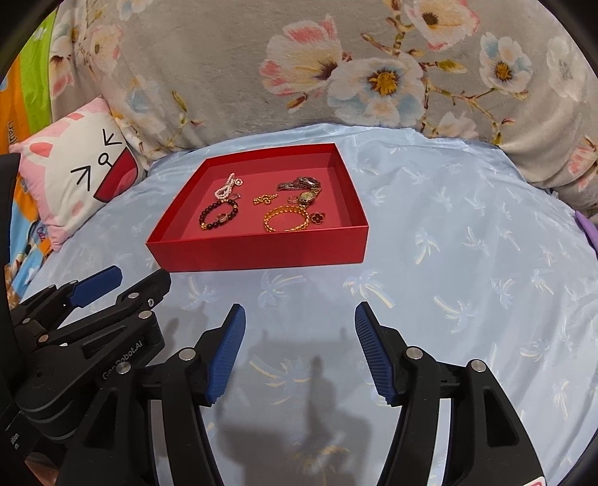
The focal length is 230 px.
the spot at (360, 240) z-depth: 218 millimetres.
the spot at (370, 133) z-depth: 430 millimetres.
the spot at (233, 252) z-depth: 227 millimetres.
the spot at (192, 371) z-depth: 67 millimetres.
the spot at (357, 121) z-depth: 465 millimetres.
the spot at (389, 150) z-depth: 389 millimetres.
